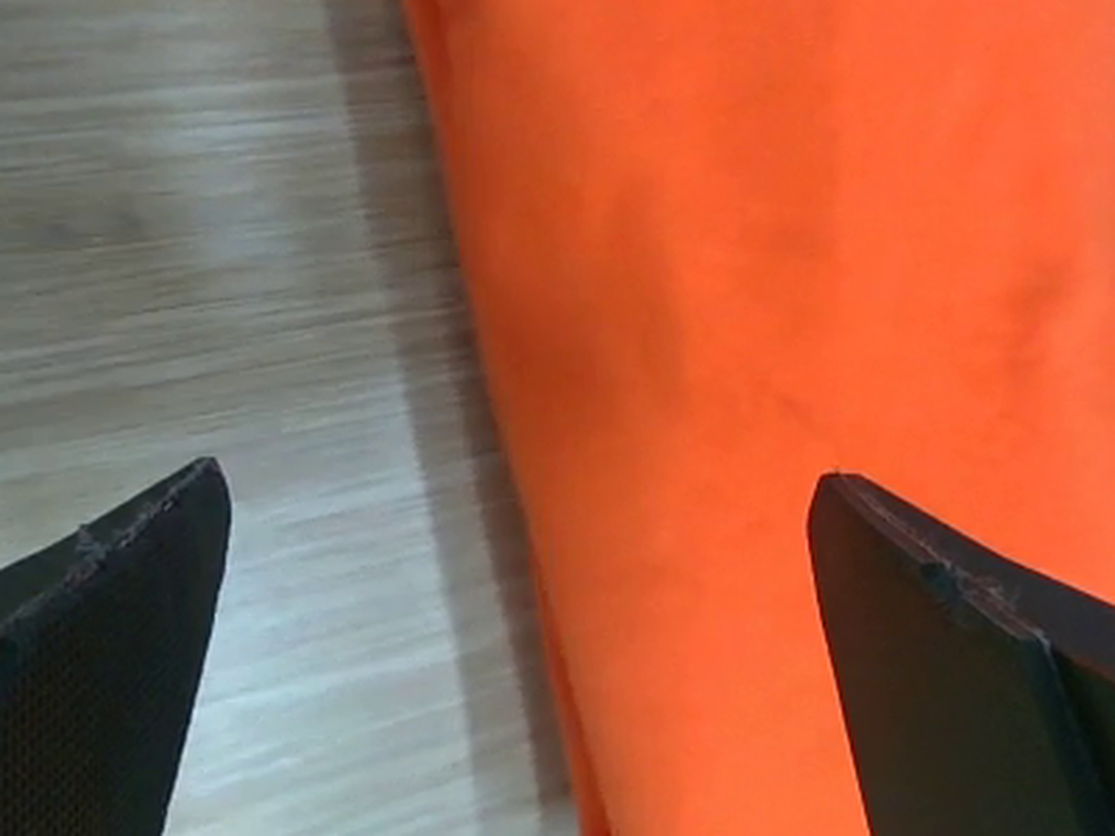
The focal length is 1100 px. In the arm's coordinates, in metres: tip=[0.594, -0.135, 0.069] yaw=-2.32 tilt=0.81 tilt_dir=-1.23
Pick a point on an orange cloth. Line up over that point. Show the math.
Orange cloth: at (893, 101)
Where the gripper would land: (417, 415)
Error right in the image ≈ 0.075 m
Error up in the image ≈ 0.053 m
Image right, in the arm's axes = (cos(yaw), sin(yaw)) = (cos(-2.32), sin(-2.32)) = (-0.681, -0.732)
Image up, in the arm's axes = (-sin(yaw), cos(yaw)) = (0.732, -0.681)
Move = error right · image right + error up · image up = 0.075 · (-0.681, -0.732) + 0.053 · (0.732, -0.681) = (-0.012, -0.091) m
New position = tip + move = (0.594, -0.135) + (-0.012, -0.091) = (0.582, -0.226) m
Length of the move = √((-0.012)² + (-0.091)²) = 0.092 m
Lined up to begin with (within 0.02 m)? 0.092 ≥ 0.02, so no
